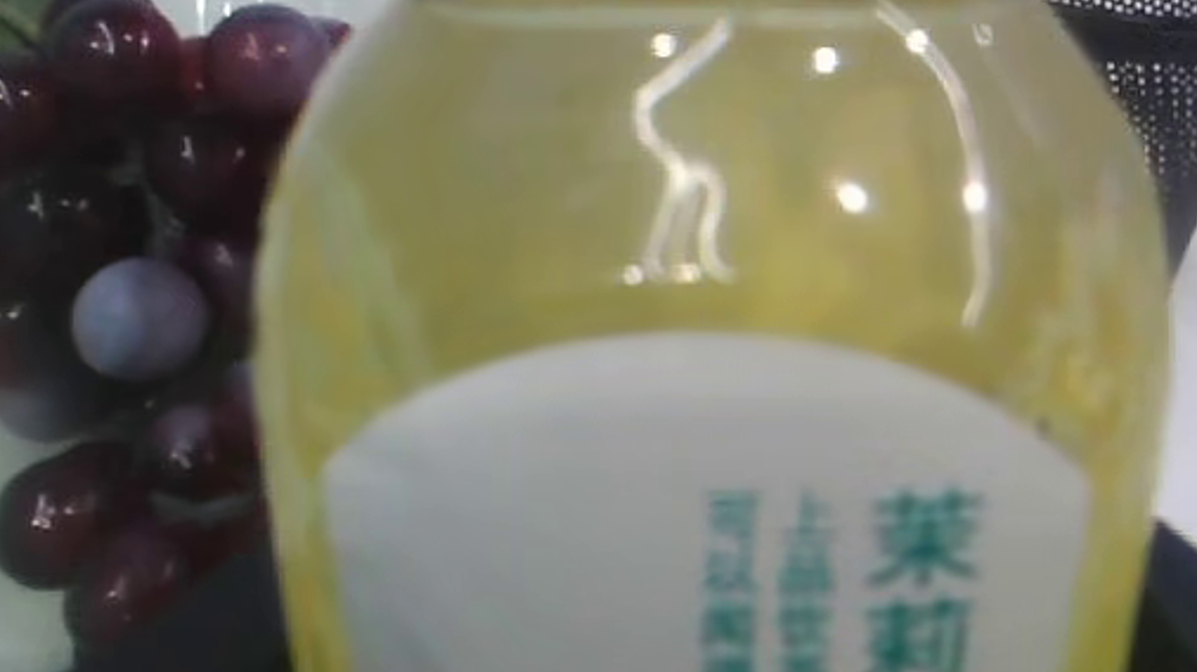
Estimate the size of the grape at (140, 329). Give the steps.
Physical size: about 1.8 cm
Edge pixels: (140, 259), (140, 382)
Apparent size = 382 - 259 = 123 px
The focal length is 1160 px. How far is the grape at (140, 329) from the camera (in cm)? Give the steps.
Depth = focal length * physical size / apparent size = 1160 * 1.8 / 123 = 17.0 cm
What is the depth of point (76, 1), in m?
0.19
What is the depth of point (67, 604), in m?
0.16
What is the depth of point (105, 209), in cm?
18.1
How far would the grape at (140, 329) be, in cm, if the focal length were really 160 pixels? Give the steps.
Depth = focal length * physical size / apparent size = 160 * 1.8 / 123 = 2.3 cm
